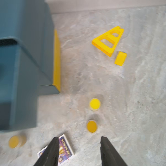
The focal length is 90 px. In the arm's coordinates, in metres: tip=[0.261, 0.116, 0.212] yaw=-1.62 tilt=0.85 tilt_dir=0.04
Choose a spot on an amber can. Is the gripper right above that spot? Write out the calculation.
Amber can: at (92, 126)
Spot straight below the gripper: (87, 131)
Offset right in the picture ~ 0.015 m
Offset up in the picture ~ 0.014 m
Picture right, in the arm's axes = (cos(yaw), sin(yaw)) = (cos(-1.62), sin(-1.62)) = (-0.049, -0.999)
Picture up, in the arm's axes = (-sin(yaw), cos(yaw)) = (0.999, -0.049)
Move = offset right * picture right + offset up * picture up = 0.015 * (-0.049, -0.999) + 0.014 * (0.999, -0.049) = (0.013, -0.016) m
New position = tip + move = (0.261, 0.116) + (0.013, -0.016) = (0.274, 0.100) m
Distance to move = sqrt(0.013**2 + (-0.016)**2) = 0.021 m
Lined up (within 0.02 m)? 0.021 >= 0.02, so no
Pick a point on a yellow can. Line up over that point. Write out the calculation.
Yellow can: at (94, 104)
Spot straight below the gripper: (87, 131)
Offset right in the picture ~ 0.026 m
Offset up in the picture ~ 0.073 m
Picture right, in the arm's axes = (cos(yaw), sin(yaw)) = (cos(-1.62), sin(-1.62)) = (-0.049, -0.999)
Picture up, in the arm's axes = (-sin(yaw), cos(yaw)) = (0.999, -0.049)
Move = offset right * picture right + offset up * picture up = 0.026 * (-0.049, -0.999) + 0.073 * (0.999, -0.049) = (0.072, -0.030) m
New position = tip + move = (0.261, 0.116) + (0.072, -0.030) = (0.333, 0.086) m
Distance to move = sqrt(0.072**2 + (-0.030)**2) = 0.078 m
Lined up before the move (within 0.02 m)? 0.078 >= 0.02, so no
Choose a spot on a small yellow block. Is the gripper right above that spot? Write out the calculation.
Small yellow block: at (121, 58)
Spot straight below the gripper: (87, 131)
Offset right in the picture ~ 0.128 m
Offset up in the picture ~ 0.229 m
Picture right, in the arm's axes = (cos(yaw), sin(yaw)) = (cos(-1.62), sin(-1.62)) = (-0.049, -0.999)
Picture up, in the arm's axes = (-sin(yaw), cos(yaw)) = (0.999, -0.049)
Move = offset right * picture right + offset up * picture up = 0.128 * (-0.049, -0.999) + 0.229 * (0.999, -0.049) = (0.222, -0.139) m
New position = tip + move = (0.261, 0.116) + (0.222, -0.139) = (0.483, -0.023) m
Distance to move = sqrt(0.222**2 + (-0.139)**2) = 0.262 m
Lined up (within 0.02 m)? 0.262 >= 0.02, so no
